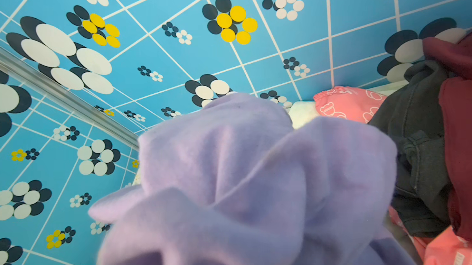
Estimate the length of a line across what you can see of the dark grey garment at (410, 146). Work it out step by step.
Physical span ≈ 24.6 cm
Endpoints: (409, 233), (411, 67)
Apparent span = √((411 − 409)² + (233 − 67)²) = 166 px
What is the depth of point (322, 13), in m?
0.415
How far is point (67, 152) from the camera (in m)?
0.715
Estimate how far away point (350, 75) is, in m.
0.513
